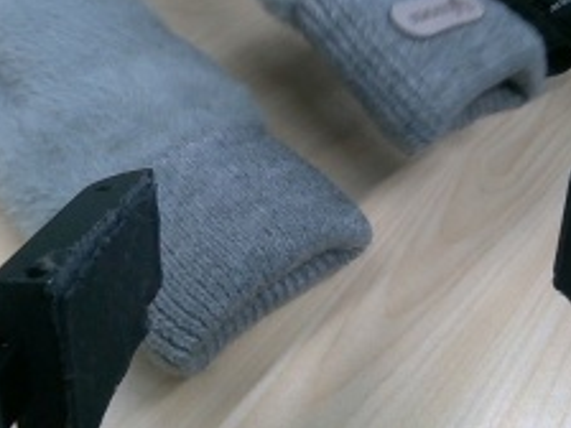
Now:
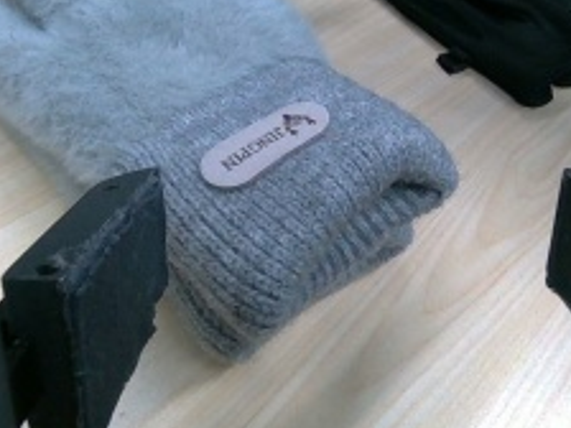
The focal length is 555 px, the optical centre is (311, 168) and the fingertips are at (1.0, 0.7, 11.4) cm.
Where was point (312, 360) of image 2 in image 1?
[273, 368]
